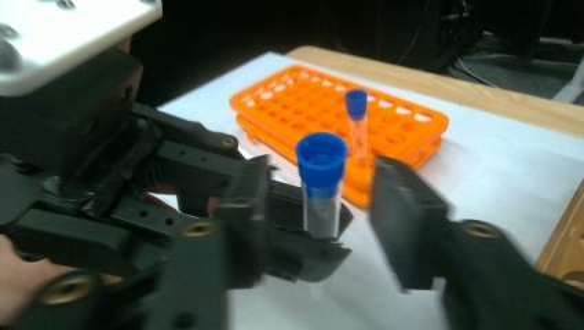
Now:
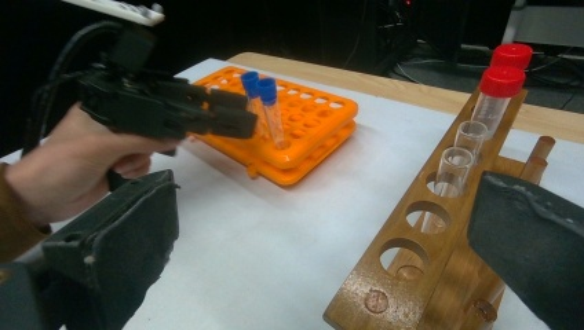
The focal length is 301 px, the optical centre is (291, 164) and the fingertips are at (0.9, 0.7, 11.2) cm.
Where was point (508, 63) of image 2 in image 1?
out of view
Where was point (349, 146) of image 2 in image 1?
[431, 164]
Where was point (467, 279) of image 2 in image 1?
out of view
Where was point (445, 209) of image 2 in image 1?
out of view
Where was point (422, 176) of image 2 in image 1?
[573, 234]
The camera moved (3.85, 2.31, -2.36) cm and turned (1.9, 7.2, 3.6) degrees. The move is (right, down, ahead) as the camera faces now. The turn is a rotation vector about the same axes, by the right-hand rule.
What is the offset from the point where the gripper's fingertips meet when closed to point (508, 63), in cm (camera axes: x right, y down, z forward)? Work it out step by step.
In image 1: out of view, so can't triangulate
Estimated depth ≈ 19.1 cm
Right of the camera ≈ 14.0 cm
Down from the camera ≈ -6.5 cm
Offset = (right, down, depth) - fingertips = (14.0, -6.5, 19.1) - (0.9, 0.7, 11.2) = (13.1, -7.2, 7.9) cm
If I closed now, would that point be between the fingertips? no
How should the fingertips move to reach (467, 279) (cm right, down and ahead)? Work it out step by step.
In image 1: out of view, so can't triangulate
Estimated depth ≈ 20.0 cm
Right of the camera ≈ 11.9 cm
Down from the camera ≈ 7.8 cm
Offset = (right, down, depth) - fingertips = (11.9, 7.8, 20.0) - (0.9, 0.7, 11.2) = (11.0, 7.1, 8.8) cm
If I closed now, would that point be between the fingertips? no
